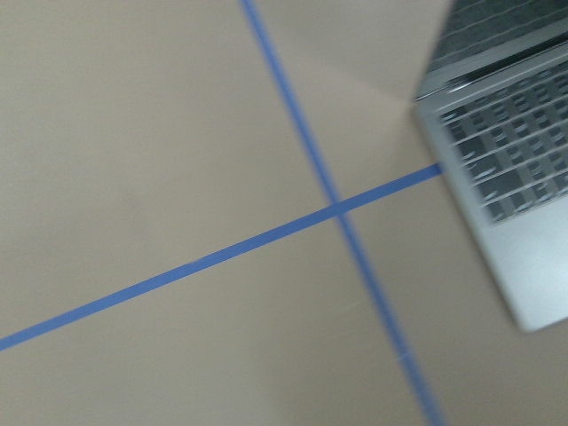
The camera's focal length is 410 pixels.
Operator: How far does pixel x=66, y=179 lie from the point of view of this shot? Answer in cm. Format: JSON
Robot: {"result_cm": 38.1}
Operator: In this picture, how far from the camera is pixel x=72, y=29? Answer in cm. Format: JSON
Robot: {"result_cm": 38.2}
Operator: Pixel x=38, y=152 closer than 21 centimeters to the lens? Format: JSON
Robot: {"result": false}
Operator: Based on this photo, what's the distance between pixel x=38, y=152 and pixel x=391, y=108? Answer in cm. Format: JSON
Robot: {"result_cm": 32.7}
